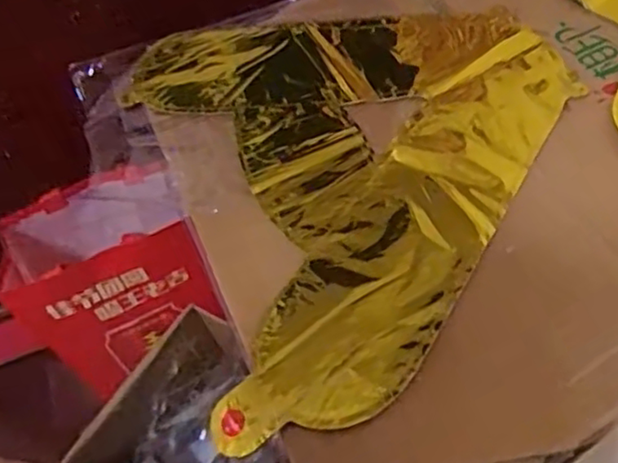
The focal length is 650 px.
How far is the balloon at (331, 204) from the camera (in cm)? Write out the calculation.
Edge pixels: (122, 92), (586, 92)
True span ~ 37.0 cm
Span in pixels = 586 - 122 = 464 px
Depth = focal length * true span / span in pixels = 650 * 37.0 / 464 = 51.8 cm
